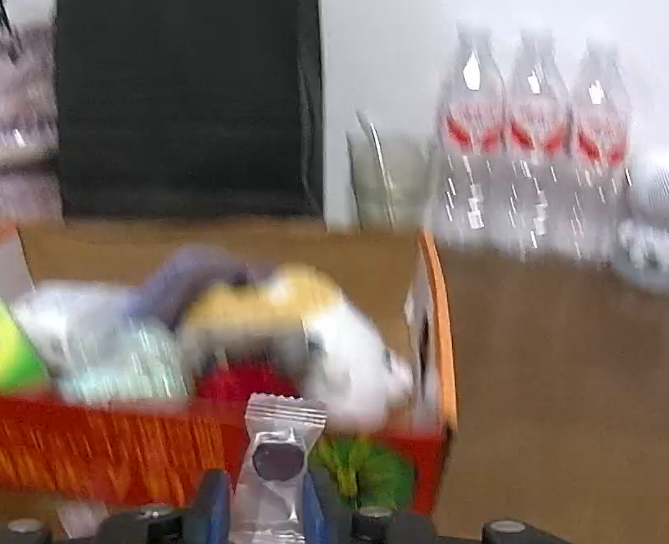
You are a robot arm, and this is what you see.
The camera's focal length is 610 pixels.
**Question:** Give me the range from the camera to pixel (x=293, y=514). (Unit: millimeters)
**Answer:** Somewhere near 134 millimeters.

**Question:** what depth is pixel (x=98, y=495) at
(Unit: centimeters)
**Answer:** It's 25.5 centimeters away.

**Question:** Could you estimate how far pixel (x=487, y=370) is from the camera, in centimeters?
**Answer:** It's roughly 40.2 centimeters from the lens.

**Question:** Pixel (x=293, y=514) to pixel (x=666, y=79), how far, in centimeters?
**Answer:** About 60.9 centimeters apart.

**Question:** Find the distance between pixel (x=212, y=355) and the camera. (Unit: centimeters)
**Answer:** Close to 29.9 centimeters.

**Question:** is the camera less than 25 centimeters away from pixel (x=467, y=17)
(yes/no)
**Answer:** no

